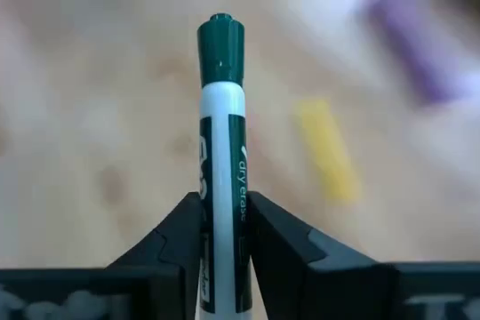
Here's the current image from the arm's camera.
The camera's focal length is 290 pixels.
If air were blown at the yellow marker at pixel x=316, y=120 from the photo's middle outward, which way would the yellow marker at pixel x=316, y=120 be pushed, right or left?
Right.

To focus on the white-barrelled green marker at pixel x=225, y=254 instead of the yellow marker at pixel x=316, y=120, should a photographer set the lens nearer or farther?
Nearer.

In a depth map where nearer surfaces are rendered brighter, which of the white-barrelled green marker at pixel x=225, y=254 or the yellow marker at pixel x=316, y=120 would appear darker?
The yellow marker.

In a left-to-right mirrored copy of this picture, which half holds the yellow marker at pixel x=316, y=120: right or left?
Left.

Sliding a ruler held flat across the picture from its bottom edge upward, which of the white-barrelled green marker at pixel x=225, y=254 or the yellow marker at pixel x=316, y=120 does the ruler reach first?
The white-barrelled green marker.

